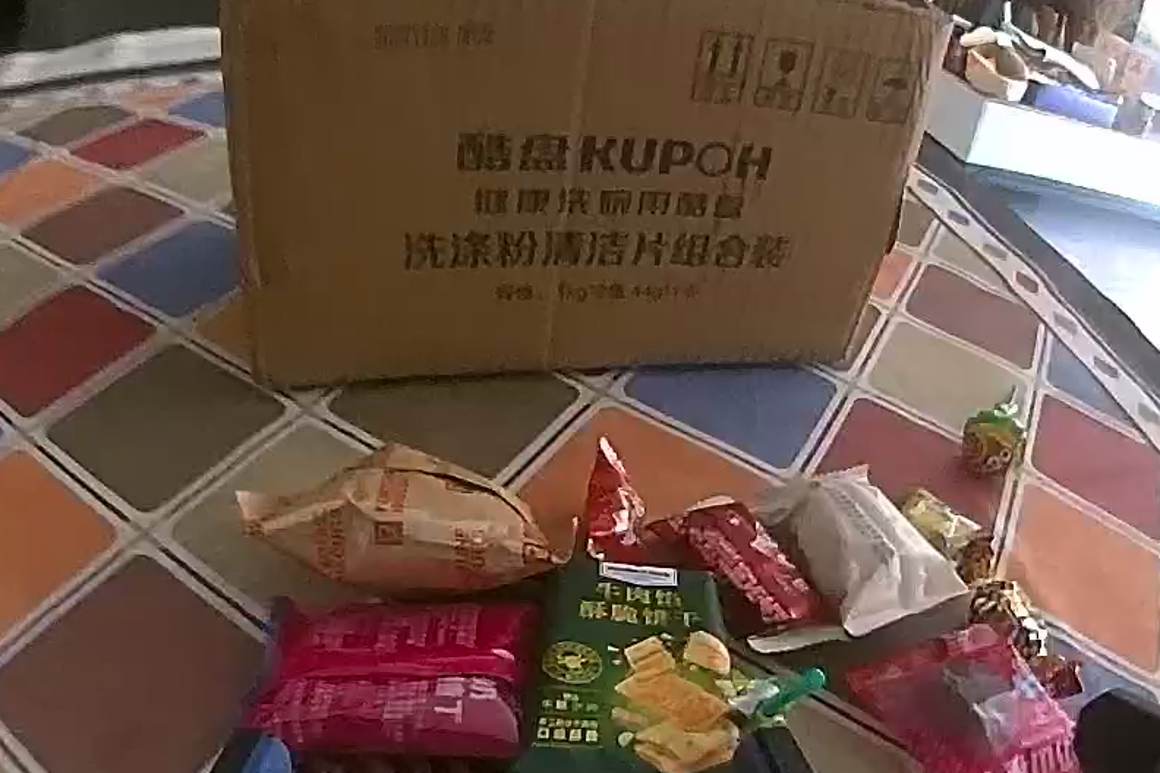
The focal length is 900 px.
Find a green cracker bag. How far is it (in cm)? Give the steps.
Location: (630, 710)
Edges: (535, 684), (730, 707)
Apparent size = sqrt((730 - 535)^2 + (707 - 684)^2) = 196 px
Real size: about 4.2 cm
Depth = focal length * real size / apparent size = 900 * 4.2 / 196 = 19.3 cm
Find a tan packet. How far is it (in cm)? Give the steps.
Location: (402, 518)
Edges: (242, 518), (532, 518)
Apparent size = 532 - 242 = 290 px
Real size: about 7.0 cm
Depth = focal length * real size / apparent size = 900 * 7.0 / 290 = 21.7 cm
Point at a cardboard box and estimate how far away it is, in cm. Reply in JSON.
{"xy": [516, 136], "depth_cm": 24.8}
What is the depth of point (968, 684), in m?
0.206
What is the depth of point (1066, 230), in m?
2.245
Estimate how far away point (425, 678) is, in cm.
19.9
